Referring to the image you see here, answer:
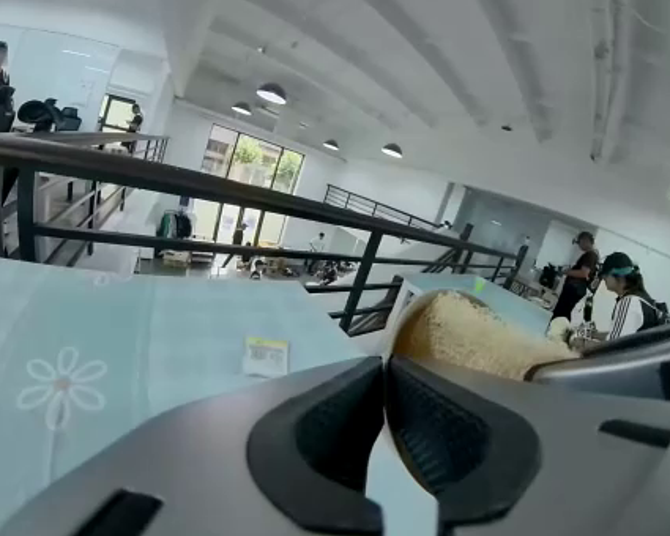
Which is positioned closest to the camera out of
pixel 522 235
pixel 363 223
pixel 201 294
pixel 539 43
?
pixel 201 294

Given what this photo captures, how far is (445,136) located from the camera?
4737 mm

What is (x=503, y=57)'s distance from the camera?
6.480 feet

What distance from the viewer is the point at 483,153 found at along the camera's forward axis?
4.15 metres

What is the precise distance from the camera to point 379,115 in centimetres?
546.7

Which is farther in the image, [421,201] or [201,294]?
[421,201]

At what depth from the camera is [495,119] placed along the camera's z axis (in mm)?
3597

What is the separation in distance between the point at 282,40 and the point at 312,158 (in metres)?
3.44

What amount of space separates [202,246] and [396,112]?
6.07 meters

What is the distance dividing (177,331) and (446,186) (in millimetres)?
5717

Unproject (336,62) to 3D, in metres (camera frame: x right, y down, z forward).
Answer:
(-0.148, -3.994, 3.714)

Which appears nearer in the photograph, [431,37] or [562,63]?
[562,63]

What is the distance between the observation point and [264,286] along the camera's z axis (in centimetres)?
73.1

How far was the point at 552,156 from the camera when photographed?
10.225 feet

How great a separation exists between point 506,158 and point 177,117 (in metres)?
7.91

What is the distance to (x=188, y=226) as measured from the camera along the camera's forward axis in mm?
5608

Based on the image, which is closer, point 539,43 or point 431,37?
point 539,43

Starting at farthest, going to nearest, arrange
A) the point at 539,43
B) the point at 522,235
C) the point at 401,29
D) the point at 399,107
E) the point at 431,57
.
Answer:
the point at 399,107 → the point at 522,235 → the point at 431,57 → the point at 401,29 → the point at 539,43

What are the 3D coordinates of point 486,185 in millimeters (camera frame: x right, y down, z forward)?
(3198, -1764, 4208)

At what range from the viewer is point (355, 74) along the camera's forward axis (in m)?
4.01

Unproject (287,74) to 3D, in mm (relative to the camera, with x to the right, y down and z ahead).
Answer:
(-1262, -4287, 4442)

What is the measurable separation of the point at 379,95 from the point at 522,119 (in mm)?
3183

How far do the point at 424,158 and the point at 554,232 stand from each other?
352.9 cm
